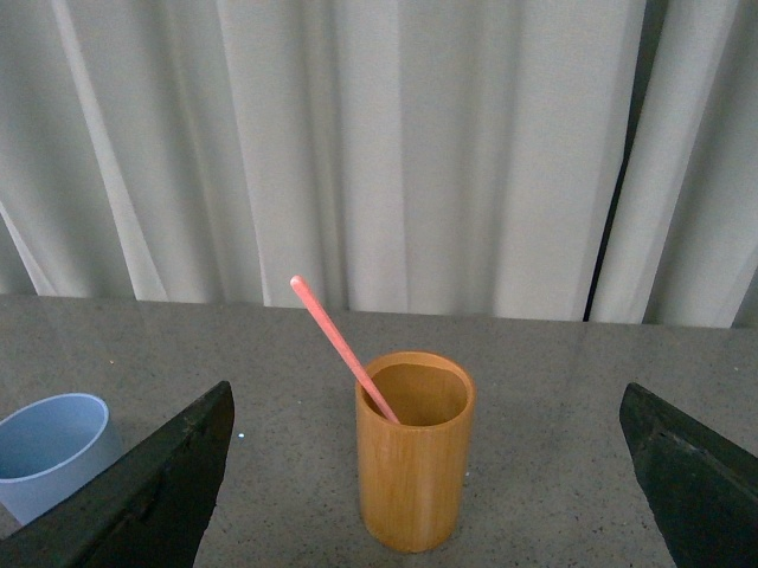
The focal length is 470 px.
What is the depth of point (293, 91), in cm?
51.4
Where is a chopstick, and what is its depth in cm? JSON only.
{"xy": [345, 348], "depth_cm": 31.0}
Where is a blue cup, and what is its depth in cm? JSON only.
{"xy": [47, 451], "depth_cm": 36.3}
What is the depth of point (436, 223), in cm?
58.2
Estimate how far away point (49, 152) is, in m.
0.61
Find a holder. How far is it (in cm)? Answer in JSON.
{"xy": [415, 485], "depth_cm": 31.5}
